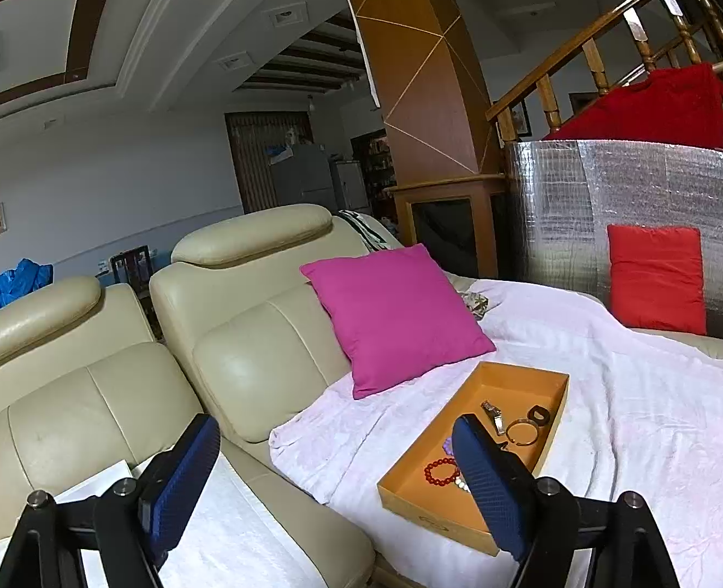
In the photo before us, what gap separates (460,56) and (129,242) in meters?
3.889

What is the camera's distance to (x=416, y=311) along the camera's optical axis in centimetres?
81.1

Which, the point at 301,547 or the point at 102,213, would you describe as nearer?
the point at 301,547

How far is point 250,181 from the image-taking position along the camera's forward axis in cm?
445.5

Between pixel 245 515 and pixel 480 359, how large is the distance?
63.6cm

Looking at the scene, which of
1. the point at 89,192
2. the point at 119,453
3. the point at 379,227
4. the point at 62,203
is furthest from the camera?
the point at 89,192

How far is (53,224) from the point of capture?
2.559 metres

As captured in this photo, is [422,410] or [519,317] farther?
[519,317]

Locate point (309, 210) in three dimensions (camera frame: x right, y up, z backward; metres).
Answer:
(-0.165, 0.276, -1.066)

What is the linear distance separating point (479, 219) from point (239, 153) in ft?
13.604

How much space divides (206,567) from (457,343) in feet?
2.334

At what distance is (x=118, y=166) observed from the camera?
308.9 cm

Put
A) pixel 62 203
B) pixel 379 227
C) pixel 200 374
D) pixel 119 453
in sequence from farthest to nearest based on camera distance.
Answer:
pixel 62 203 → pixel 379 227 → pixel 200 374 → pixel 119 453

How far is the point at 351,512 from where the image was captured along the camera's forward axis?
0.474 meters

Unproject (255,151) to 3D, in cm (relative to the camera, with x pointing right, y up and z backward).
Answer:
(-150.3, 212.3, -444.1)

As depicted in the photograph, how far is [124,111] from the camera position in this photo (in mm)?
2969

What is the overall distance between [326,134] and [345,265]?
5067 mm

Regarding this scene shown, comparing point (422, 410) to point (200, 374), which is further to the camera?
point (200, 374)

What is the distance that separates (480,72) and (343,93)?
4344 mm

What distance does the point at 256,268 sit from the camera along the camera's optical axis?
2.948 feet

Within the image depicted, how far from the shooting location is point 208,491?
48.3 cm

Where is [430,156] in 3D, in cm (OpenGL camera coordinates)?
(27.4, 53.9, -121.4)

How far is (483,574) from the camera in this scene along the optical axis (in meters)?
0.317
